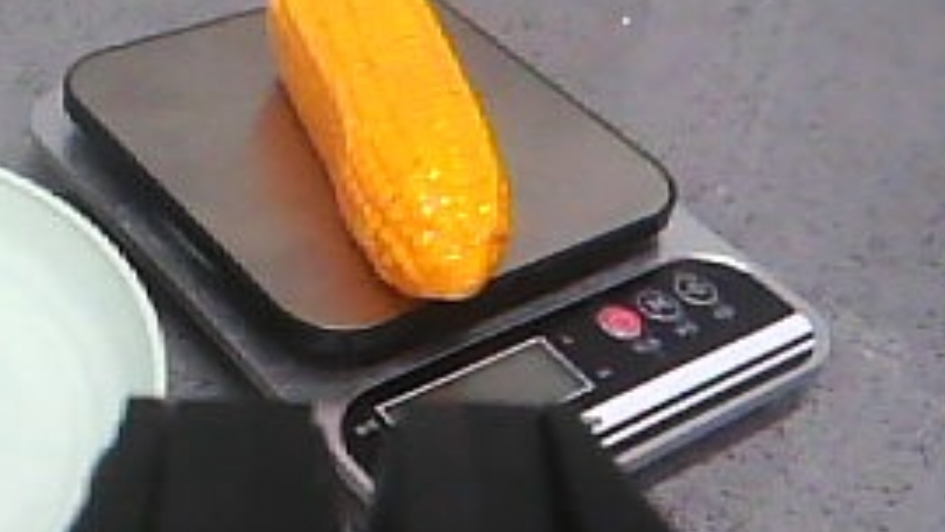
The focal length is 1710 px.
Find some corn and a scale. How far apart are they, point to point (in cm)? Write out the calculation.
Corn: pixel (376, 82), depth ~ 44.3 cm
Scale: pixel (617, 309), depth ~ 44.7 cm
Gap in the image plane ~ 8.6 cm
Depth gap = 44.7 - 44.3 = 0.4 cm
Total distance = sqrt(gap in the image plane**2 + depth gap**2) = sqrt(8.6**2 + 0.4**2) = 8.6 cm
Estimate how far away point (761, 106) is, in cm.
57.8
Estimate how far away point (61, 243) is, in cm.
44.8
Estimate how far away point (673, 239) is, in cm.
47.6
